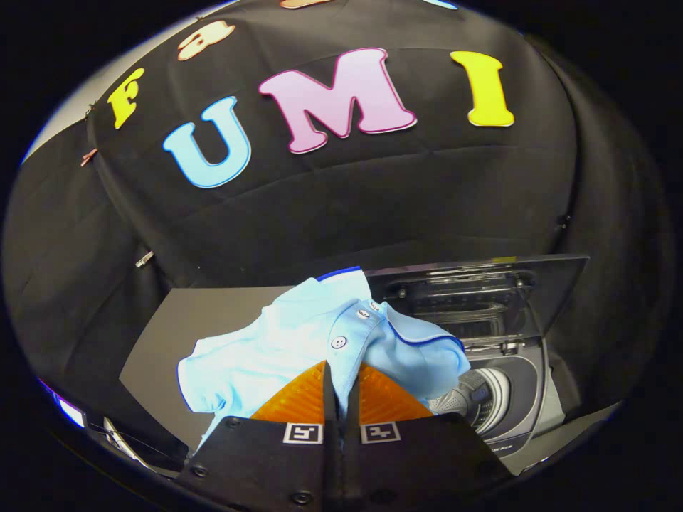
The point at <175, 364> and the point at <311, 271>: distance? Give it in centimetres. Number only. 73.6
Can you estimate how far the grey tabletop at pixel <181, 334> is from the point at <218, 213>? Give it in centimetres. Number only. 59.3
